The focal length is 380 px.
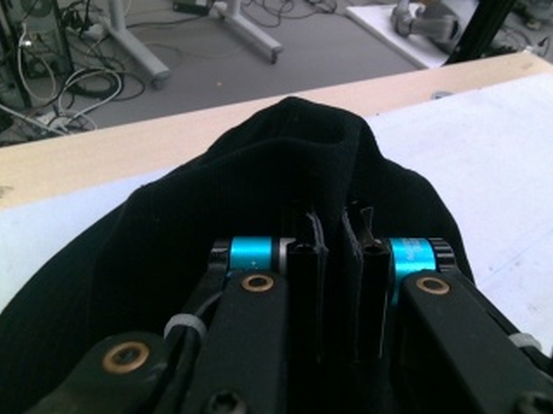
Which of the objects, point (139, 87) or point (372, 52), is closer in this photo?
point (139, 87)

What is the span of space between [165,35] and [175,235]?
1.927 m

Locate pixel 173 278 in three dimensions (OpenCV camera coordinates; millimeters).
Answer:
(-32, 22, 117)

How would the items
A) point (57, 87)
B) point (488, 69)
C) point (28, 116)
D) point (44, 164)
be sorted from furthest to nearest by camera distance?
1. point (57, 87)
2. point (28, 116)
3. point (488, 69)
4. point (44, 164)

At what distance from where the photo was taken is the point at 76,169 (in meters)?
0.321

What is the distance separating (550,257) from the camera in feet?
1.051

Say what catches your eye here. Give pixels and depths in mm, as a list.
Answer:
- hat (292, 163): 102 mm

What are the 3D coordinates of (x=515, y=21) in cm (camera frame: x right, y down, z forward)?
(188.2, -146.1, 286.8)

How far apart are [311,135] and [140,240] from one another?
71 mm

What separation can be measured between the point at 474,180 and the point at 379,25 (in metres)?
2.224

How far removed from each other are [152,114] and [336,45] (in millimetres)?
1146

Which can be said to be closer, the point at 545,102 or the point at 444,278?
the point at 444,278

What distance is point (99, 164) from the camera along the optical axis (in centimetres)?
32.8

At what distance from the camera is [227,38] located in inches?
73.33

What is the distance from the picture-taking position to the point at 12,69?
117.4cm

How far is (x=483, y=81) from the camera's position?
57.5cm

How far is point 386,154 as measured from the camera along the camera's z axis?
38.0 centimetres

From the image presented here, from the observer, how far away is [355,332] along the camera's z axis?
0.275 ft
